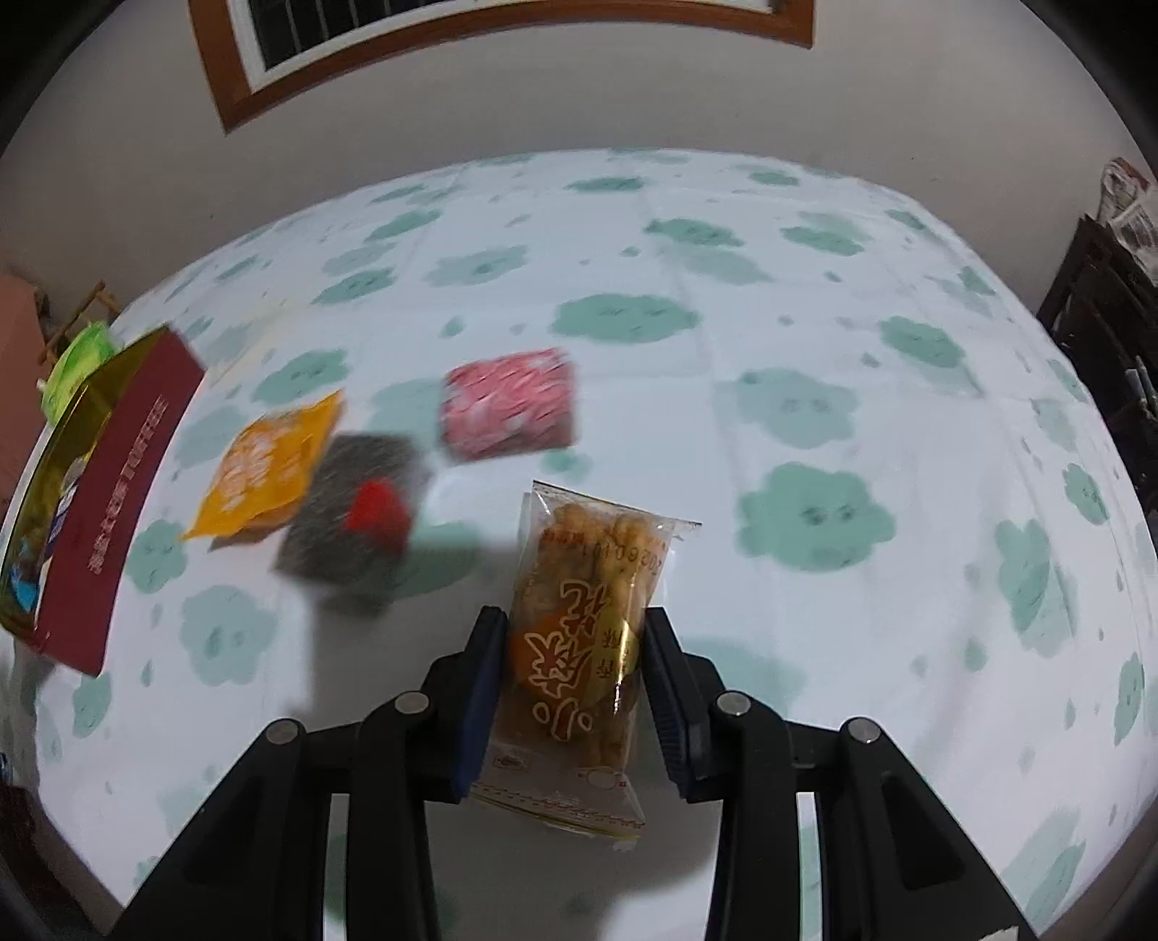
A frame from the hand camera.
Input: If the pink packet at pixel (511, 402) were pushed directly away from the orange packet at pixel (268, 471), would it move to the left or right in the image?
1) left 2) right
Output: 2)
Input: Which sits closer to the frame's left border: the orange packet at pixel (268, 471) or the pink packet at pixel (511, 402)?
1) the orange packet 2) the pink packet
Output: 1)
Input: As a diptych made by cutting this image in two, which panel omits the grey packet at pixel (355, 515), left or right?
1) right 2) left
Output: 1)
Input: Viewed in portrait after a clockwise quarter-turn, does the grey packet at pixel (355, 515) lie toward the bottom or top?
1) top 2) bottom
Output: 1)
